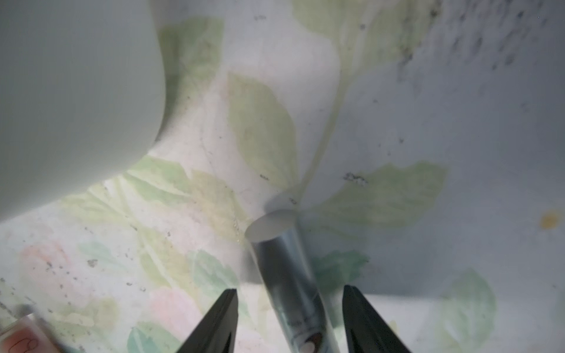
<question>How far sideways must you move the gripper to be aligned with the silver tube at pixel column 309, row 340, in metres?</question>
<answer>Roughly 0.010 m right.</answer>
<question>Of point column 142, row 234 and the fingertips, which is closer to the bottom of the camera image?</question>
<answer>The fingertips are closer to the bottom edge than point column 142, row 234.</answer>
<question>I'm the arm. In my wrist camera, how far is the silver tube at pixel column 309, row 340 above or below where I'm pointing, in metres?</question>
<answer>Jog 0.004 m down.</answer>
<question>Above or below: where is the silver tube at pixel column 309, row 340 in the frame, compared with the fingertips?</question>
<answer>In the frame, the silver tube at pixel column 309, row 340 is below the fingertips.</answer>
